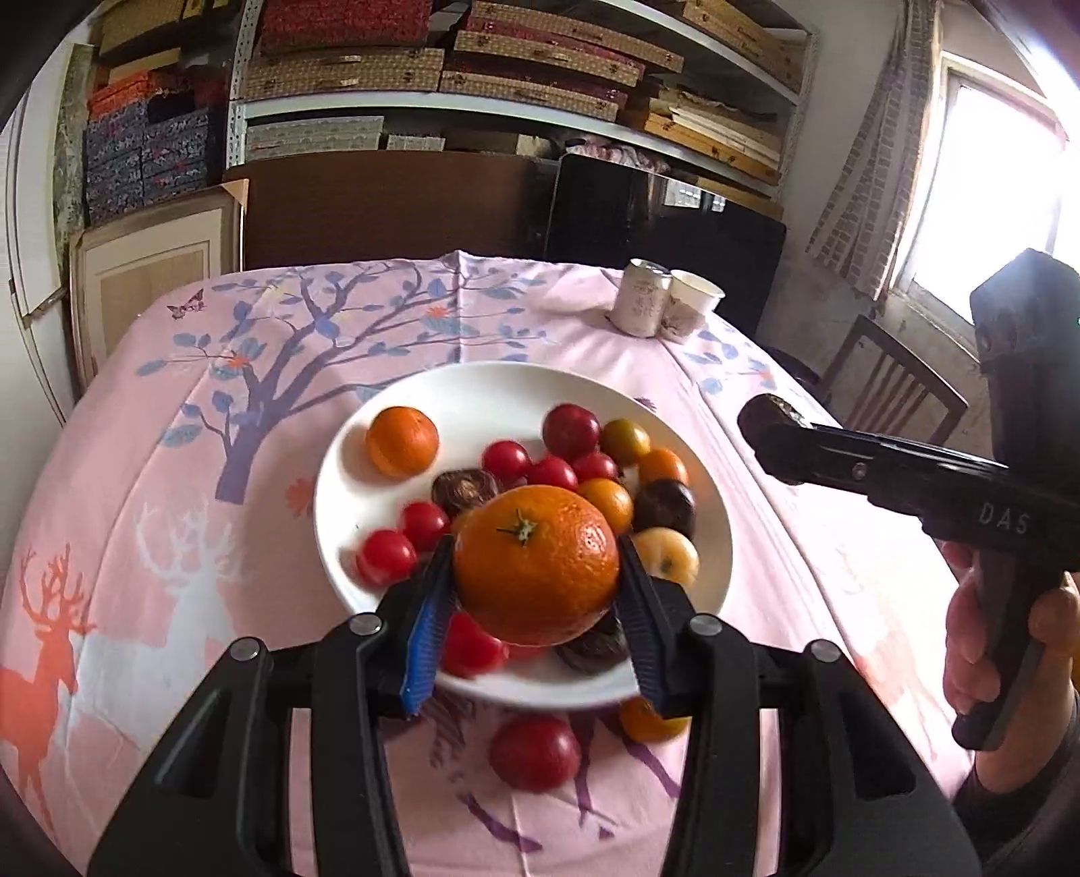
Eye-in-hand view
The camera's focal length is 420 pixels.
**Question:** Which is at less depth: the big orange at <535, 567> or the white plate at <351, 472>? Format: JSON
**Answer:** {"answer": "big orange"}

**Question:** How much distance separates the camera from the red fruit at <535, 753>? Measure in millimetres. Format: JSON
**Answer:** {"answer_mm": 133}

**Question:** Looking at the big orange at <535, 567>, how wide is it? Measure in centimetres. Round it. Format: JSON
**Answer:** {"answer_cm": 4}

